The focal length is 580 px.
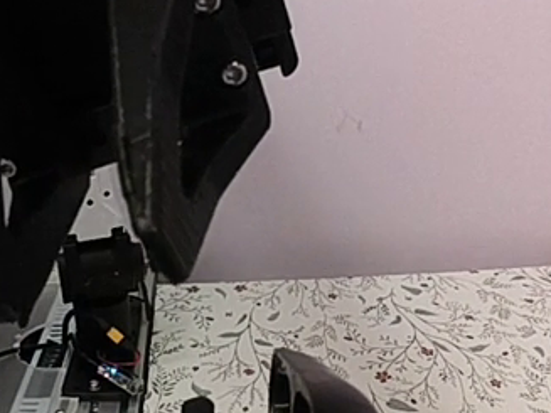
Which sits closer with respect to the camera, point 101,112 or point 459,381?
point 101,112

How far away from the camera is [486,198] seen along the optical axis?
0.87 meters

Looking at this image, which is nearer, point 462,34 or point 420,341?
point 420,341

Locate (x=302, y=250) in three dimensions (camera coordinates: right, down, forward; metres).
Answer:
(0.040, 0.064, 0.850)

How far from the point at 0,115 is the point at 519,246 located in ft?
3.04

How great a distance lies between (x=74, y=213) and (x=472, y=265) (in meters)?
0.85

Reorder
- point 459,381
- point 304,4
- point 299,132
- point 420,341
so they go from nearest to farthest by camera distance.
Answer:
point 459,381, point 420,341, point 304,4, point 299,132

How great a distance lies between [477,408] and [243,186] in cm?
43.4

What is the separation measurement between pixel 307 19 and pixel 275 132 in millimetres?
160

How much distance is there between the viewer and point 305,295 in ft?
2.45

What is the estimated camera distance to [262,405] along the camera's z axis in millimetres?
535

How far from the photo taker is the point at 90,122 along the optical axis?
153 millimetres

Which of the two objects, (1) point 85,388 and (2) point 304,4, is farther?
(2) point 304,4

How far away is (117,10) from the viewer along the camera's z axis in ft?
0.33

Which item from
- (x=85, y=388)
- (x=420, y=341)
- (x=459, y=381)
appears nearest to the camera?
(x=85, y=388)

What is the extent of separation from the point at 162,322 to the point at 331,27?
1.441 feet

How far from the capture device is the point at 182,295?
741 millimetres

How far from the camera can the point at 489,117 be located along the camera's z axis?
0.82m

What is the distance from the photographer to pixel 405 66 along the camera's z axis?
0.78m

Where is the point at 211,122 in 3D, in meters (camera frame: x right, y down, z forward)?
(-0.015, -0.021, 0.139)

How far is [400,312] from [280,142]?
278 millimetres

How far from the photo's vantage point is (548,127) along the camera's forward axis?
2.760ft

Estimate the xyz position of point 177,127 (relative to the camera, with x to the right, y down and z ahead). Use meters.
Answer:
(-0.017, -0.014, 0.097)
